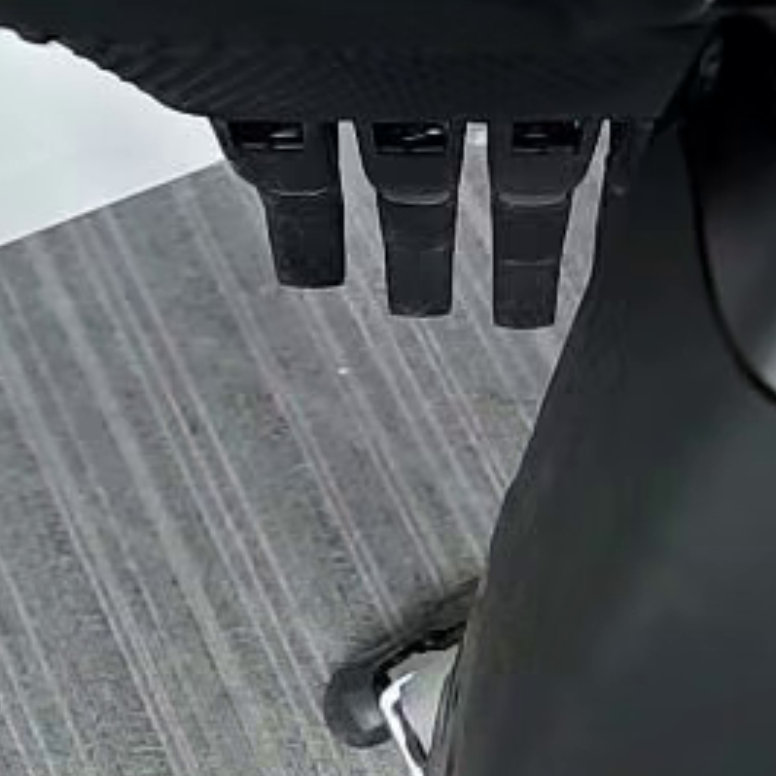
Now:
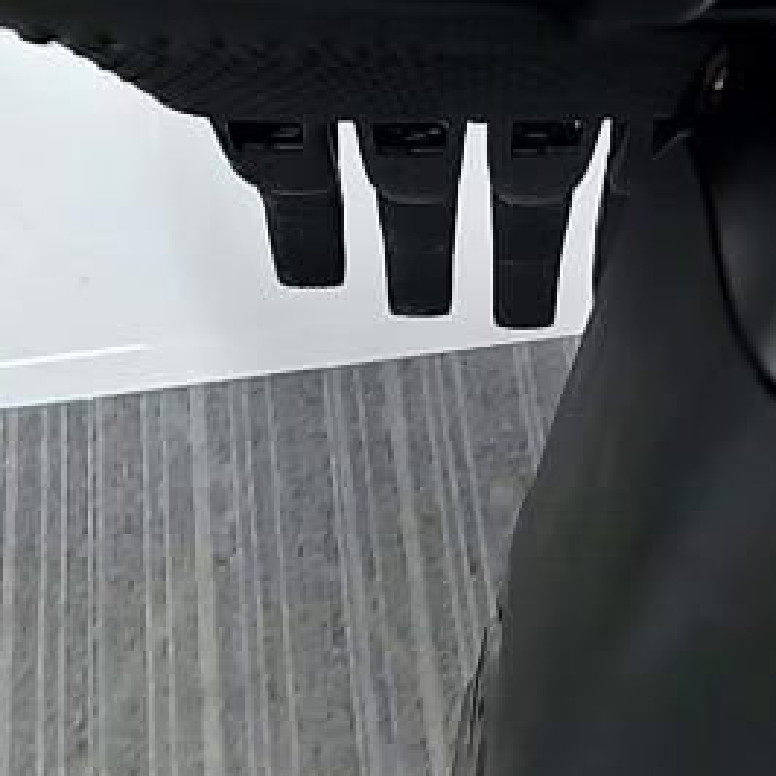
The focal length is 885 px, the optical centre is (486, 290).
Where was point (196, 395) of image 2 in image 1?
out of view
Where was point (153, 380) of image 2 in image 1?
out of view
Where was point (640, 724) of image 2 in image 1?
on the gripper
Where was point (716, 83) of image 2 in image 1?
on the gripper
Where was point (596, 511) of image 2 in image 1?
on the gripper
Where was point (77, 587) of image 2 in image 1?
out of view
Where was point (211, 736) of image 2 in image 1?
out of view
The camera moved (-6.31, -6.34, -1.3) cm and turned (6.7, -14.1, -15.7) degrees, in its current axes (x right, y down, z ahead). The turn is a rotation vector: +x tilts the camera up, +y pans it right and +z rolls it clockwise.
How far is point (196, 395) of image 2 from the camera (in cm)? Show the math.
In image 1: out of view, so can't triangulate
Depth ~ 61.9 cm
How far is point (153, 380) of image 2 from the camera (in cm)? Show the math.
In image 1: out of view, so can't triangulate
Depth ~ 61.7 cm
